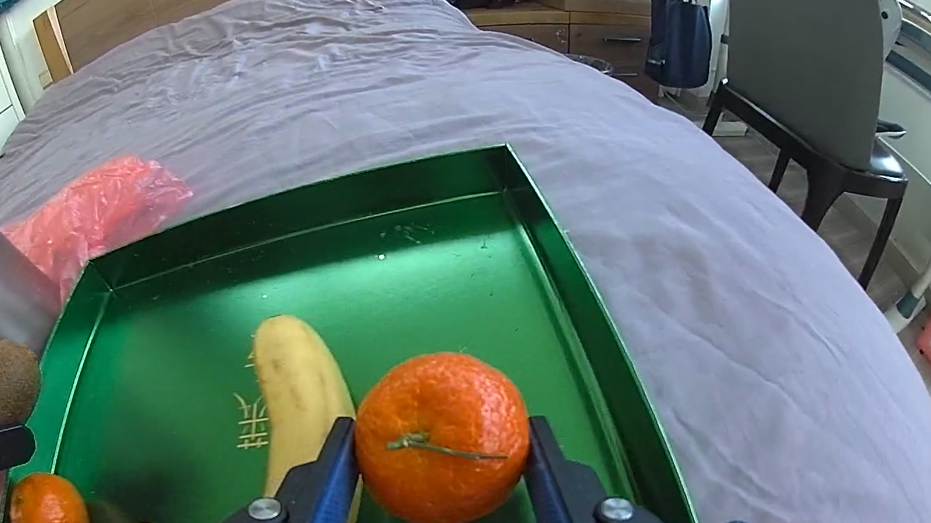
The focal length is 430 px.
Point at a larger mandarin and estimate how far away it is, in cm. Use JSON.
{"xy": [442, 441], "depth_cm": 9.5}
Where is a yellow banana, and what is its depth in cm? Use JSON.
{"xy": [299, 392], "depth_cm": 14.2}
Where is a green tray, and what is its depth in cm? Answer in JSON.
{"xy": [125, 329], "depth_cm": 21.7}
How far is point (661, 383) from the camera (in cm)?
15.5
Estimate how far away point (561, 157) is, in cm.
26.9
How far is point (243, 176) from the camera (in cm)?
30.3
